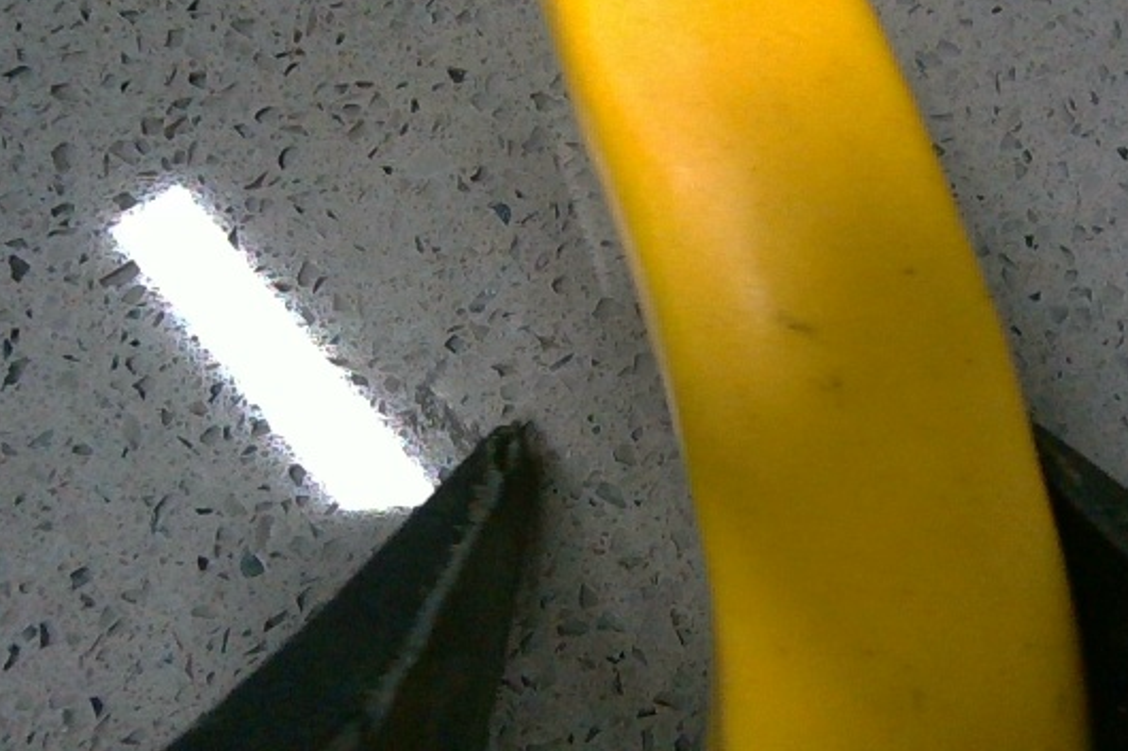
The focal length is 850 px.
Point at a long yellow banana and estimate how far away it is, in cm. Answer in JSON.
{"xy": [882, 549], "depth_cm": 7.2}
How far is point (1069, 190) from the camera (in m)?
0.124
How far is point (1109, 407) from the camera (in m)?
0.120
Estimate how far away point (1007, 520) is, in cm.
7.6
